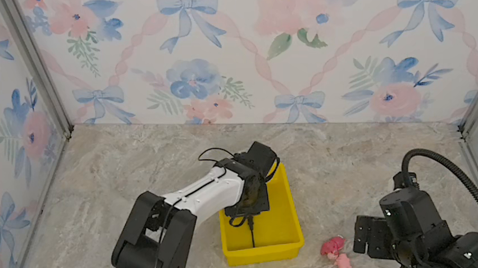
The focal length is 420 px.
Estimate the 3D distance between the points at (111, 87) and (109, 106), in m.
0.073
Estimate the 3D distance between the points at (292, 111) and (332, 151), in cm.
16.7
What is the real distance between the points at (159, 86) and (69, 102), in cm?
27.0
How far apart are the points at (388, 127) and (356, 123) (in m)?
0.094
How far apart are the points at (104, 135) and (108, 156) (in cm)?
8.1
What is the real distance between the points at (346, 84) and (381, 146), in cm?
20.2
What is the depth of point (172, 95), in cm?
117.6
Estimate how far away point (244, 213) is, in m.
0.939
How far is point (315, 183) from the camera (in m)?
1.101
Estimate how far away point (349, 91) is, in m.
1.167
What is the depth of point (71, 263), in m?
0.956
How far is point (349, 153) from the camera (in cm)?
116.4
